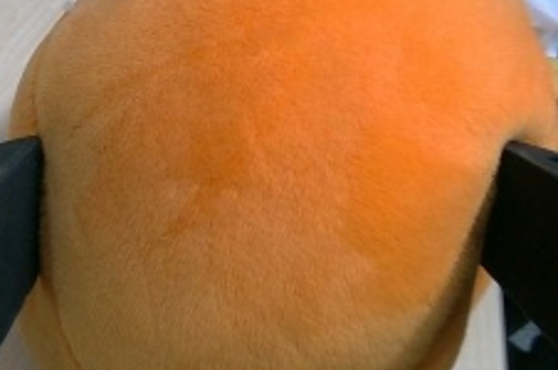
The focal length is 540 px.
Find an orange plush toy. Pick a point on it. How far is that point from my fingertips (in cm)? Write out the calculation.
Where the fingertips would meet: pixel (260, 164), depth ≈ 11.4 cm
Orange plush toy: pixel (285, 85), depth ≈ 7.9 cm
Forward = object depth − fingertip depth = 7.9 − 11.4 = -3.5 cm
Right of the fingertips ≈ 0.1 cm
Down from the fingertips ≈ -1.4 cm
Distance = √(forward² + right² + down²) = √((-3.5)² + 0.1² + (-1.4)²) = 3.8 cm
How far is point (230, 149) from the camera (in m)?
0.077
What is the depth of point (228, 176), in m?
0.077
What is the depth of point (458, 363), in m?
0.191
